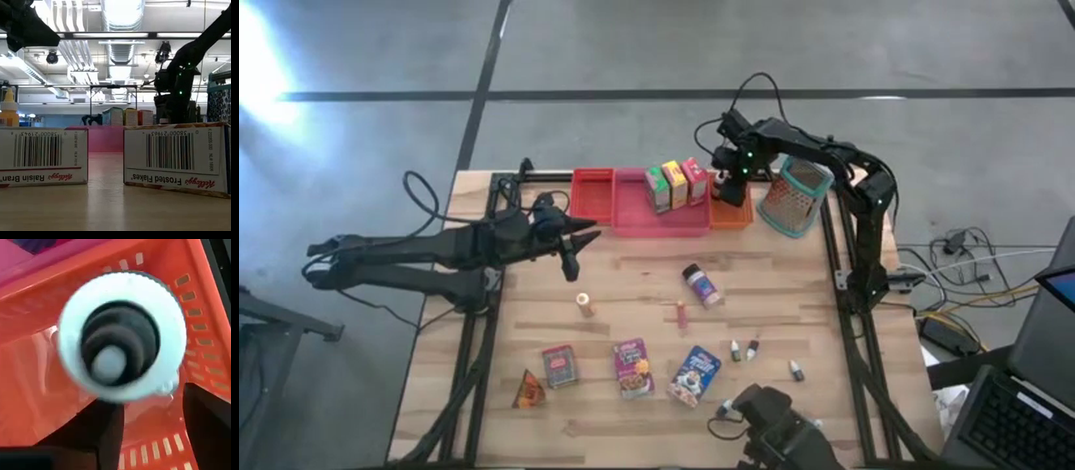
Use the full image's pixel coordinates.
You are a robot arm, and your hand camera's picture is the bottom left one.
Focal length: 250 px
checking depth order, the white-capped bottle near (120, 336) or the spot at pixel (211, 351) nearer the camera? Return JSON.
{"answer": "white-capped bottle near (120, 336)"}
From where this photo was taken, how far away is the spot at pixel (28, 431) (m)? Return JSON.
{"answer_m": 0.160}
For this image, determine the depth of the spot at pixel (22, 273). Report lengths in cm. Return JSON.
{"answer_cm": 9.0}
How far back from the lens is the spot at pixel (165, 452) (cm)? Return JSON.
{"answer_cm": 13.9}
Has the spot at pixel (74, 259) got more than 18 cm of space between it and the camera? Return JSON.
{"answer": false}
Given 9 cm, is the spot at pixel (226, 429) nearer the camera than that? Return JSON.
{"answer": true}
